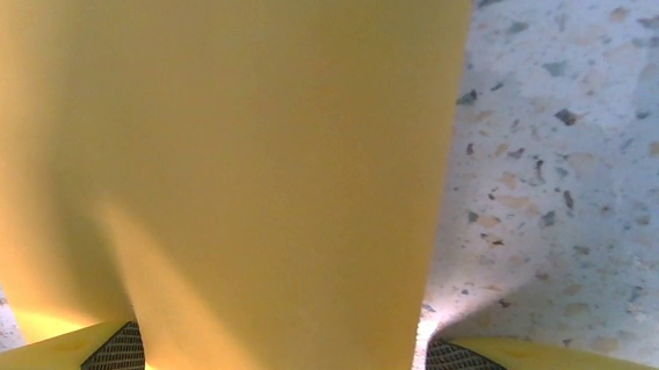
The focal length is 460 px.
- The yellow block at (x=188, y=92) sideways from the fingers: how far (millimetres)? Roughly is fine.
- Estimate: 17 millimeters to the left.
- Vertically, in the gripper's view, how far is the yellow block at (x=188, y=92) from the jaws' center line (millimetres)? Roughly is fine.
- Moving 53 millimeters up aligns it.
- From this vantage point, how far off is the yellow block at (x=188, y=92) (millimetres)? Roughly is fine.
- The yellow block at (x=188, y=92) sits about 69 millimeters away.
